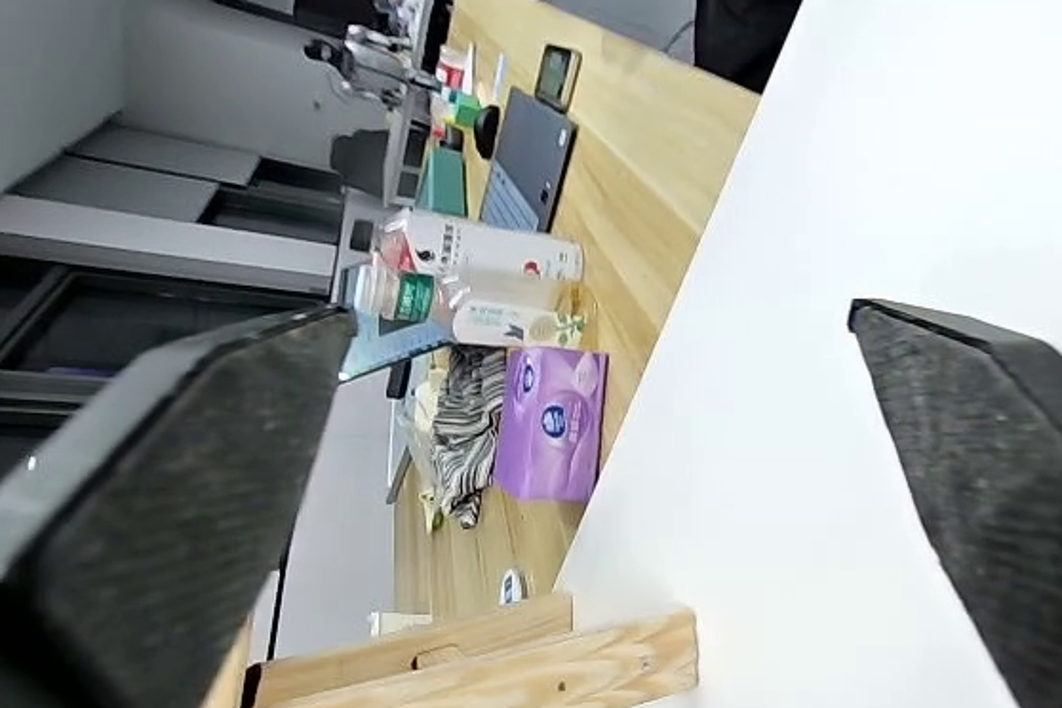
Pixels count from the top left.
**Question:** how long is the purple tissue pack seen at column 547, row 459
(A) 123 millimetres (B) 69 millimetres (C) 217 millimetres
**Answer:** (A)

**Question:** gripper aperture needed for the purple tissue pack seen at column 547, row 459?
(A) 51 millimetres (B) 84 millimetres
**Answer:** (B)

